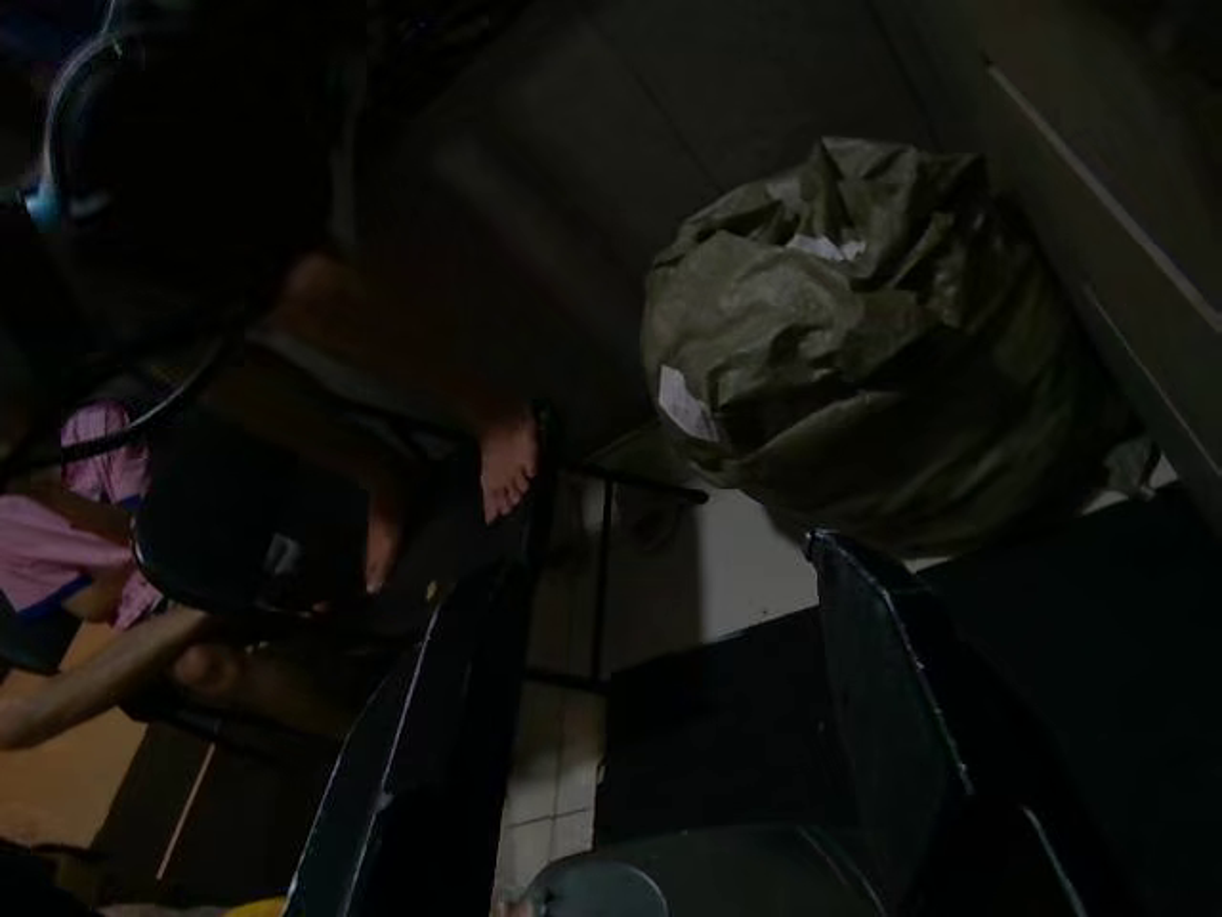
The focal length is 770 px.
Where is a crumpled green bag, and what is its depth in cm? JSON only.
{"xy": [862, 344], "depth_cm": 81.3}
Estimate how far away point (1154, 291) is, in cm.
51.9
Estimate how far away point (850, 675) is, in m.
0.094
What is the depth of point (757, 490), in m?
1.019
